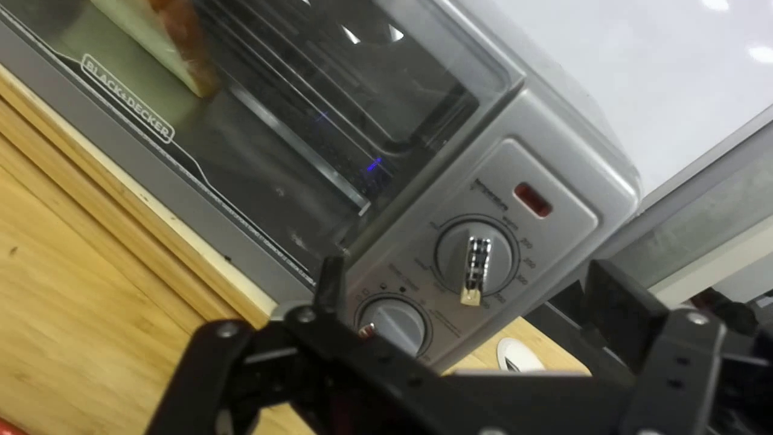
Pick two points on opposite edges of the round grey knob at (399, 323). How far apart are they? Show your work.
Actual size ≈ 3.4 cm
Edge pixels: (366, 307), (424, 336)
Size in pixels = √((424 − 366)² + (336 − 307)²) = 65 px
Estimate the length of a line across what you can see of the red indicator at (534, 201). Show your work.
Actual size ≈ 2.0 cm
Edge pixels: (517, 186), (549, 214)
Size in pixels = √((549 − 517)² + (214 − 186)²) = 43 px
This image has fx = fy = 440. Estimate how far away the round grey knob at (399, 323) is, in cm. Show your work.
Distance from the camera = focal length × actual size ÷ size in pixels = 440 × 3.4 ÷ 65 = 23.0 cm
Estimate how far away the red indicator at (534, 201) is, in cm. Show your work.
Distance from the camera = focal length × actual size ÷ size in pixels = 440 × 2.0 ÷ 43 = 20.5 cm
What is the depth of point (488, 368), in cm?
50.1
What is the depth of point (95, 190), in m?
0.26
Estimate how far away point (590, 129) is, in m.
0.21
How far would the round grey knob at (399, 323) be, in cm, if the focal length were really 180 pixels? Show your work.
Distance from the camera = focal length × actual size ÷ size in pixels = 180 × 3.4 ÷ 65 = 9.4 cm
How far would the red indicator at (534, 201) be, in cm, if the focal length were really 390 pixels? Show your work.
Distance from the camera = focal length × actual size ÷ size in pixels = 390 × 2.0 ÷ 43 = 18.1 cm
